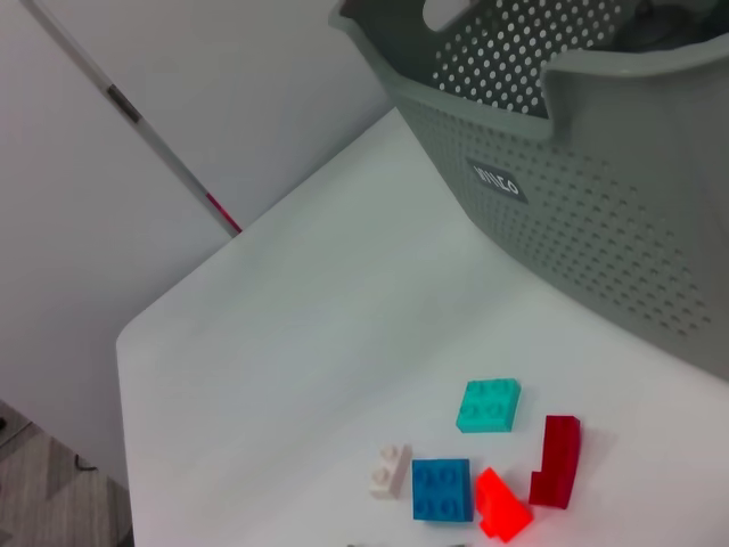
The distance between the lens and the teal block located at x=489, y=405 is 39.3 cm.
Between the bin located at x=568, y=195 and pixel x=595, y=37, the object deeper in the scene is pixel x=595, y=37.
Pixel x=582, y=293 sits 39.0 cm from the camera.
In camera coordinates, pixel x=649, y=76 has a depth of 19.9 cm.
Looking at pixel x=440, y=112 and pixel x=419, y=49, the camera sits closer to pixel x=440, y=112.
